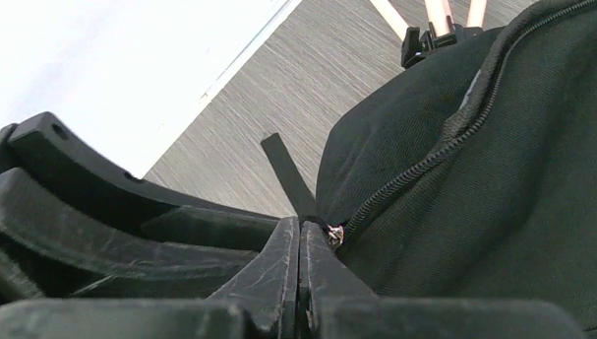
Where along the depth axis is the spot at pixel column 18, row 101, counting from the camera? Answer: The camera depth at the spot at pixel column 18, row 101 is 497 millimetres.
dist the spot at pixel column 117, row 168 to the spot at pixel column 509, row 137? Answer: The spot at pixel column 117, row 168 and the spot at pixel column 509, row 137 sit about 185 millimetres from each other.
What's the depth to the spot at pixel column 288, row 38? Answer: Seen from the camera, the spot at pixel column 288, row 38 lies at a depth of 556 millimetres.
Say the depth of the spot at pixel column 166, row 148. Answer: In camera coordinates, the spot at pixel column 166, row 148 has a depth of 577 millimetres.
